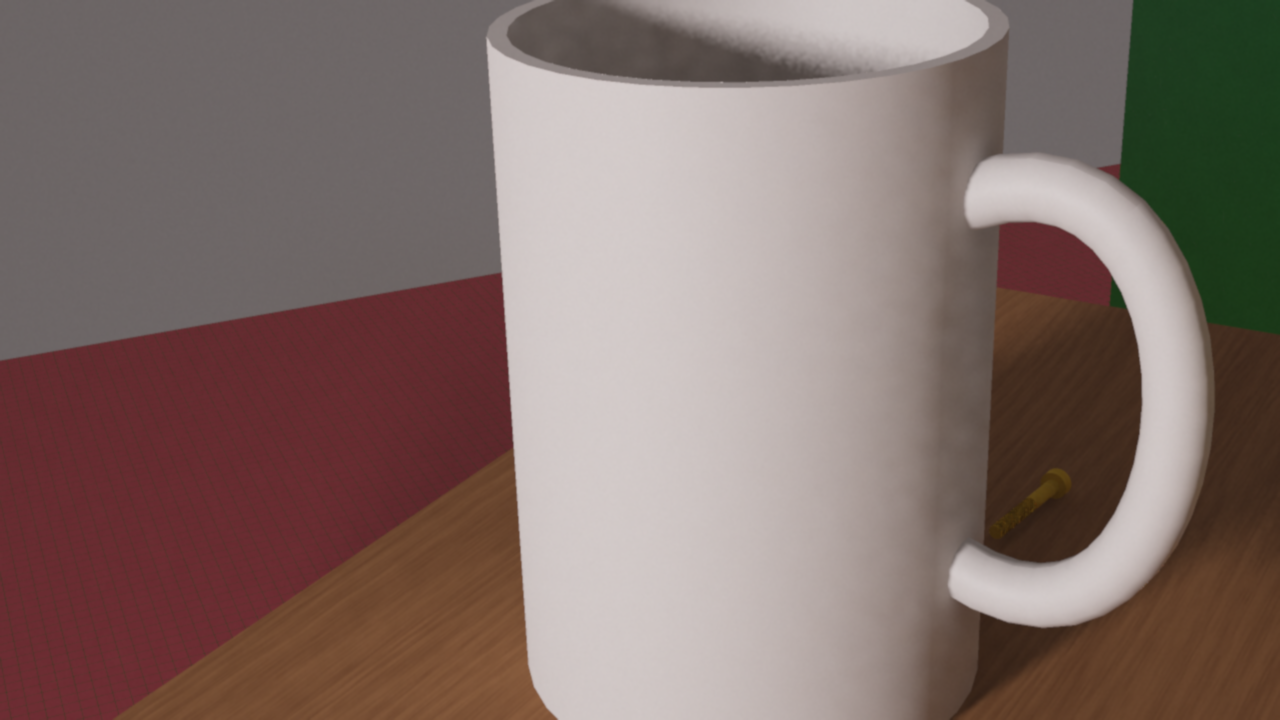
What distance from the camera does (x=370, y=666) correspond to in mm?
314

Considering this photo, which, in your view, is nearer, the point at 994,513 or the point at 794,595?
the point at 794,595

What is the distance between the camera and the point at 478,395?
4.404 metres

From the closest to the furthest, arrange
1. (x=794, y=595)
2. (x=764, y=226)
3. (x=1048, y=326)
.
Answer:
(x=764, y=226) → (x=794, y=595) → (x=1048, y=326)

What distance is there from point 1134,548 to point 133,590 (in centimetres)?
352.1

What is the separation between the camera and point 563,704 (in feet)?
0.965

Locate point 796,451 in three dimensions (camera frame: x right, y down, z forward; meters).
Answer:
(0.023, 0.013, 0.257)

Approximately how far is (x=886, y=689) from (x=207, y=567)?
3.521 meters

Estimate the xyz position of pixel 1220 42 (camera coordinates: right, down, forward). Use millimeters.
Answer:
(981, -537, 3002)

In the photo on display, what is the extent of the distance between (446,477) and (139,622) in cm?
79.8

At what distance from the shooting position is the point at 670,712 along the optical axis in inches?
10.95

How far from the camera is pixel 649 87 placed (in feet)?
0.784

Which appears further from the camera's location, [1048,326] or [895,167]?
[1048,326]

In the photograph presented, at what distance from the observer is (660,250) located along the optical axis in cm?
24.8

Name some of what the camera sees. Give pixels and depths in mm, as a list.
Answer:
- bolt [1047, 490]: 358 mm

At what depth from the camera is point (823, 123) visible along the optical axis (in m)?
0.239

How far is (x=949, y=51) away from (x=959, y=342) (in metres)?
0.053

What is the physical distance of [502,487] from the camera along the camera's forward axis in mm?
376
